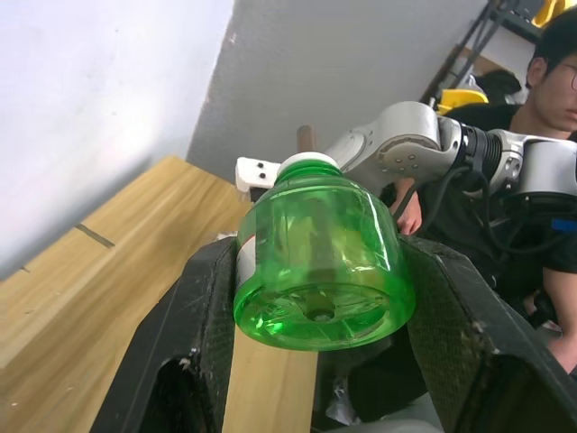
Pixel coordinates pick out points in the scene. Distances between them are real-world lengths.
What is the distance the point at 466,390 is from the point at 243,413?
270 millimetres

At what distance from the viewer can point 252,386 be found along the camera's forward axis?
1.019 feet

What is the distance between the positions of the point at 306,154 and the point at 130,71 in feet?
1.163

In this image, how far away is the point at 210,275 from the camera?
7.4cm

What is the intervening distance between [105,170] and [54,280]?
14.7 centimetres

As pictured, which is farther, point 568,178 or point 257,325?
point 568,178

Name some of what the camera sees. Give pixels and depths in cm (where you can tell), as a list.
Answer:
- bottle [317,258]: 7.3 cm
- person [558,62]

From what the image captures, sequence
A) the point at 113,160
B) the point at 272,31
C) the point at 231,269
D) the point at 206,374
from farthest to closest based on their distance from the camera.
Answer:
the point at 272,31 → the point at 113,160 → the point at 231,269 → the point at 206,374

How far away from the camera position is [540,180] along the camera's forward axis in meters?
0.282

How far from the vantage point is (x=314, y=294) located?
0.245ft

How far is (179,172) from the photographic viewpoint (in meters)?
0.536

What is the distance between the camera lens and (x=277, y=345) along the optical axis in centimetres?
9.2

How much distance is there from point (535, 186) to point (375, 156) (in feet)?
0.425

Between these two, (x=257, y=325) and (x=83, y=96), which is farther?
(x=83, y=96)

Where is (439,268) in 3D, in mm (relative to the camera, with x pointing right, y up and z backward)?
(31, -10, -72)

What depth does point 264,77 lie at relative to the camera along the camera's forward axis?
2.247 ft

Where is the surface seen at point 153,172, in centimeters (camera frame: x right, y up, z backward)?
(-19.3, 6.4, -51.0)

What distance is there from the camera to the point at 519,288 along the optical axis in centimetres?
68.6
